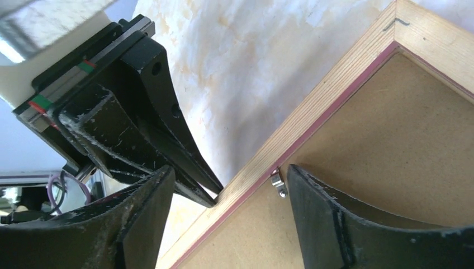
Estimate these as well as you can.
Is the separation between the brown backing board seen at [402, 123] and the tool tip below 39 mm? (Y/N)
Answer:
N
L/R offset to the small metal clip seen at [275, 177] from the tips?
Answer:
2.9 cm right
